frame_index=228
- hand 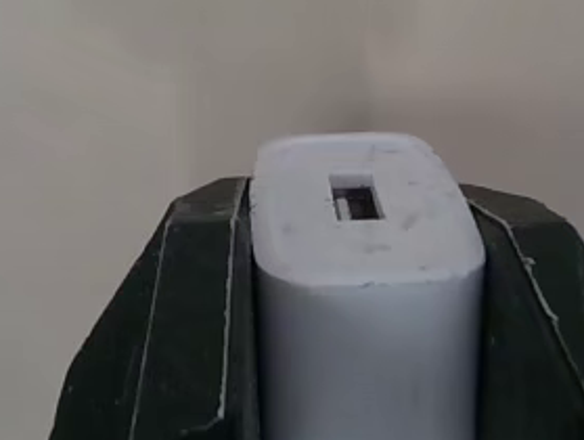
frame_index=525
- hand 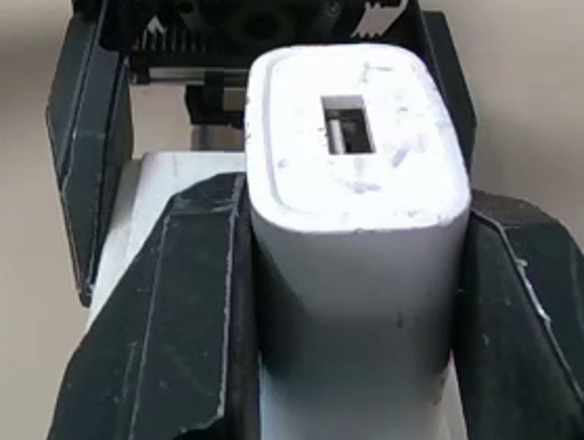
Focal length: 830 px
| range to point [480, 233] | 3.2 in |
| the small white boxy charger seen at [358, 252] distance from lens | 3.2 in |
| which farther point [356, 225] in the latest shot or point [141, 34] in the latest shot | Point [141, 34] in the latest shot |
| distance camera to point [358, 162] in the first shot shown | 3.7 in |
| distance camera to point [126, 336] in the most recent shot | 2.7 in |
